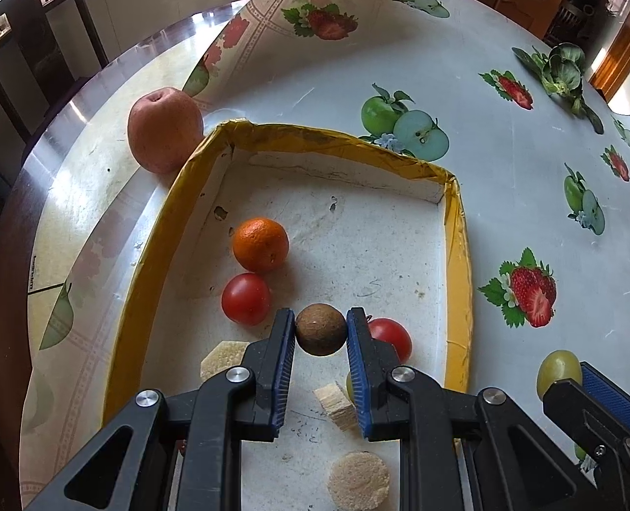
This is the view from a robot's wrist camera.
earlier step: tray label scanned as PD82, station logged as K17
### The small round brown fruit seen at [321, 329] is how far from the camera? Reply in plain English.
Looks like 11.2 centimetres.

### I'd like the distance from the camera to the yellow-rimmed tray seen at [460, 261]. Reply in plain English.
Estimated at 18.4 centimetres.

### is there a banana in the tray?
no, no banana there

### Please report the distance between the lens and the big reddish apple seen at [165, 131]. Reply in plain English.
I'd say 20.0 centimetres.

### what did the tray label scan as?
PD82

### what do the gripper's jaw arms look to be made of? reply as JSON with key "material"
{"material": "black plastic"}

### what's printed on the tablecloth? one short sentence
It has a print of fruit such as strawberries with green leaves.

